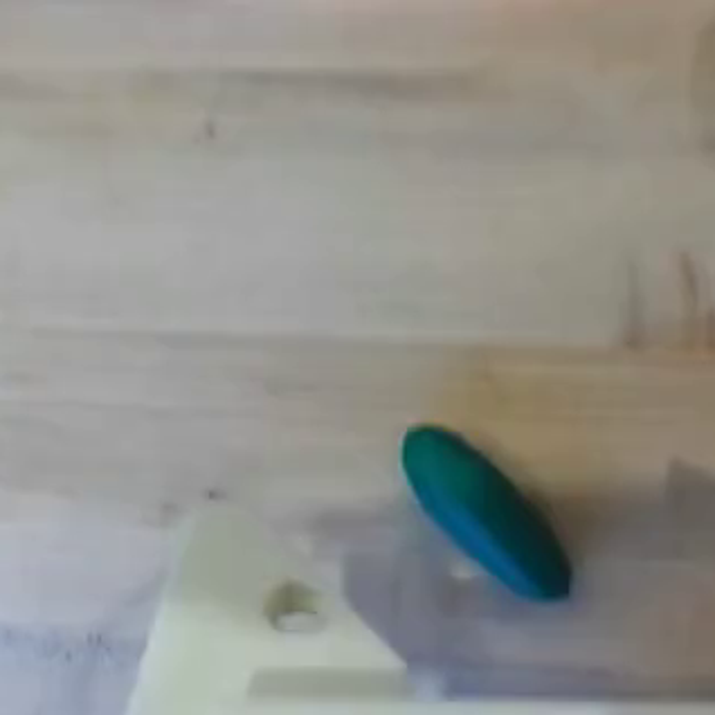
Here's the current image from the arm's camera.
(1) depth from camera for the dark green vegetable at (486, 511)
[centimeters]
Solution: roughly 32.0 cm
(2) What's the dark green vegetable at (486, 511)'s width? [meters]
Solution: roughly 0.036 m
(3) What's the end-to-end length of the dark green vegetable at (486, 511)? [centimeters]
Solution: roughly 9.2 cm
